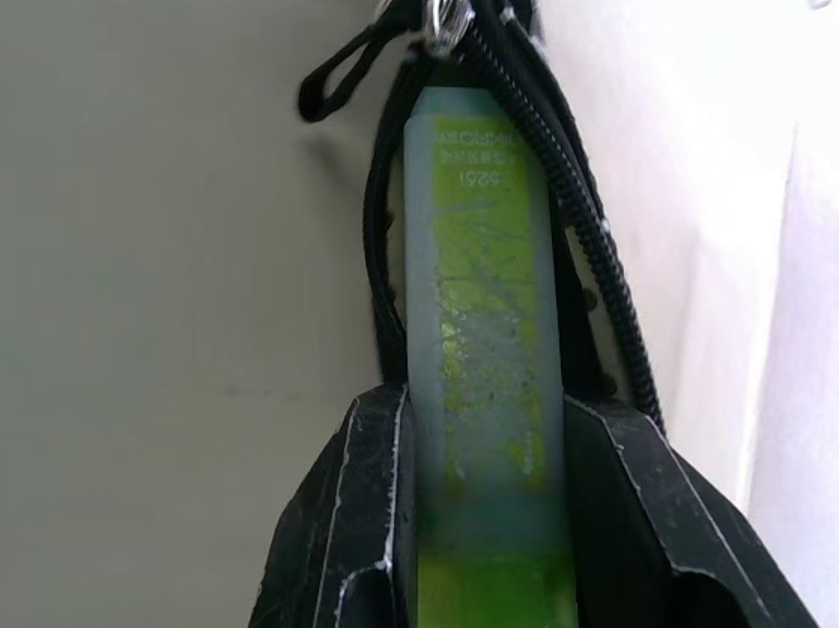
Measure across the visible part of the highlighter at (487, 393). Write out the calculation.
Real size ~ 2.2 cm
Endpoints: (411, 397), (561, 391)
Size in the image = sqrt((561 - 411)**2 + (397 - 391)**2) = 150 px
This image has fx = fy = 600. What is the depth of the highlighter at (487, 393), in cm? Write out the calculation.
Distance = focal length * real size / size in the image = 600 * 2.2 / 150 = 8.8 cm
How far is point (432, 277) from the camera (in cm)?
9.1
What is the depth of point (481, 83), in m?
0.097
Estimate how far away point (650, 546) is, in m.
0.061
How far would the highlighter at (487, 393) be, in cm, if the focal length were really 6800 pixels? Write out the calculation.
Distance = focal length * real size / size in the image = 6800 * 2.2 / 150 = 99.7 cm
